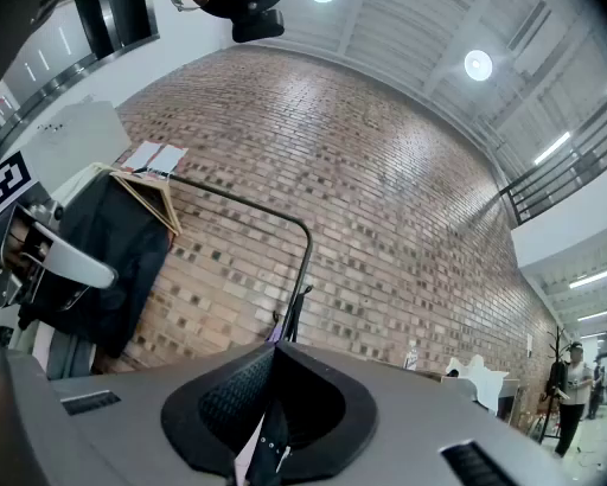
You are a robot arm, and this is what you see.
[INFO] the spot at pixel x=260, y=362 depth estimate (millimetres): 86
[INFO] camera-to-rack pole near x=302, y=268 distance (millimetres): 724
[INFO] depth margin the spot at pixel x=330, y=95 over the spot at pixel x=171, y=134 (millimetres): 842
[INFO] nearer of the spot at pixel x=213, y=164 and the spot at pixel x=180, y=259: spot at pixel x=180, y=259
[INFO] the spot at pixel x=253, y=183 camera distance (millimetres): 1090
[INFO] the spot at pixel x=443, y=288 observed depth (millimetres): 1262
